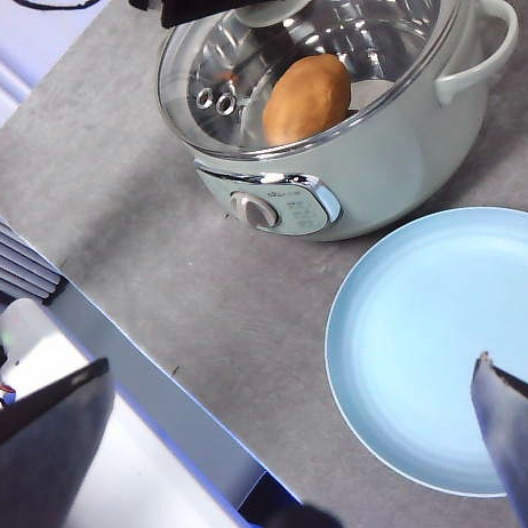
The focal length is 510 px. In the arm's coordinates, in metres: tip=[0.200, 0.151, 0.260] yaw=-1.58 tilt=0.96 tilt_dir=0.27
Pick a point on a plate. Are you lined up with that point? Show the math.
Plate: at (424, 310)
Going straight down, the gripper lands at: (427, 501)
Error right in the picture ≈ 0.015 m
Error up in the picture ≈ 0.129 m
Picture right, in the arm's axes = (cos(yaw), sin(yaw)) = (cos(-1.58), sin(-1.58)) = (-0.009, -1.000)
Picture up, in the arm's axes = (-sin(yaw), cos(yaw)) = (1.000, -0.009)
Move = error right × picture right + error up × picture up = 0.015 × (-0.009, -1.000) + 0.129 × (1.000, -0.009) = (0.129, -0.016) m
Target = tip + move = (0.200, 0.151) + (0.129, -0.016) = (0.329, 0.135) m
Length of the move = √(0.129² + (-0.016)²) = 0.130 m
Lined up (within 0.02 m)? 0.130 ≥ 0.02, so no
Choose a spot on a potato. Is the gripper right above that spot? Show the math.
Potato: at (306, 97)
Going straight down, the gripper lands at: (427, 501)
Error right in the picture ≈ -0.042 m
Error up in the picture ≈ 0.271 m
Picture right, in the arm's axes = (cos(yaw), sin(yaw)) = (cos(-1.58), sin(-1.58)) = (-0.009, -1.000)
Picture up, in the arm's axes = (-sin(yaw), cos(yaw)) = (1.000, -0.009)
Move = error right × picture right + error up × picture up = -0.042 × (-0.009, -1.000) + 0.271 × (1.000, -0.009) = (0.271, 0.040) m
Target = tip + move = (0.200, 0.151) + (0.271, 0.040) = (0.471, 0.191) m
Length of the move = √(0.271² + 0.040²) = 0.274 m
Lined up (within 0.02 m)? 0.274 ≥ 0.02, so no
